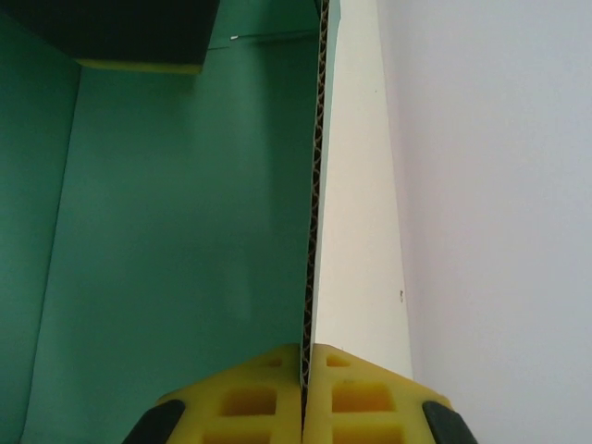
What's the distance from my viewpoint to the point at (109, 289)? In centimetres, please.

About 12.8 cm from the camera.

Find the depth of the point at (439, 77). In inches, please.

The point at (439, 77) sits about 17.9 in away.

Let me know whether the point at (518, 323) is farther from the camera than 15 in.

Yes.

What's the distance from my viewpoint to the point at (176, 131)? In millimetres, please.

The depth is 132 mm.

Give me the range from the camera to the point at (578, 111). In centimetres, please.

39.0 cm or so.

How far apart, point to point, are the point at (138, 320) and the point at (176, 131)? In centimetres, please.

It's about 6.9 cm.

